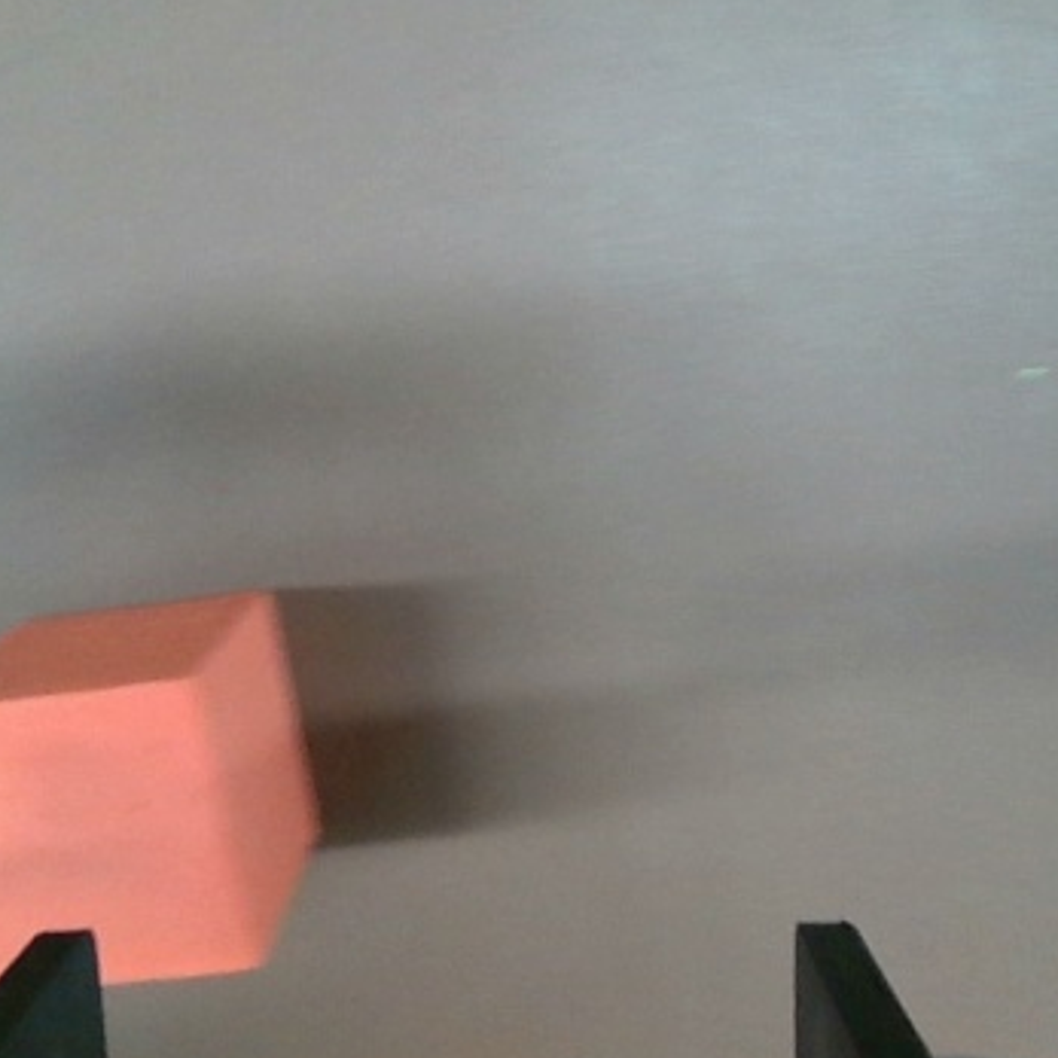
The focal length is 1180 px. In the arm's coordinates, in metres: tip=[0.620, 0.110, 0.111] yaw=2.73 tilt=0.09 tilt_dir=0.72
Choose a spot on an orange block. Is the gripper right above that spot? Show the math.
Orange block: at (105, 772)
Spot straight below the gripper: (495, 673)
Offset right in the image: about -0.070 m
Offset up in the image: about 0.001 m
Image right, in the arm's axes = (cos(yaw), sin(yaw)) = (cos(2.73), sin(2.73)) = (-0.916, 0.400)
Image up, in the arm's axes = (-sin(yaw), cos(yaw)) = (-0.400, -0.916)
Move = offset right * image right + offset up * image up = -0.070 * (-0.916, 0.400) + 0.001 * (-0.400, -0.916) = (0.064, -0.029) m
Goal = tip + move = (0.620, 0.110) + (0.064, -0.029) = (0.684, 0.081) m
Distance to move = sqrt(0.064^2 + (-0.029)^2) = 0.070 m
Lined up (within 0.02 m)? 0.070 >= 0.02, so no
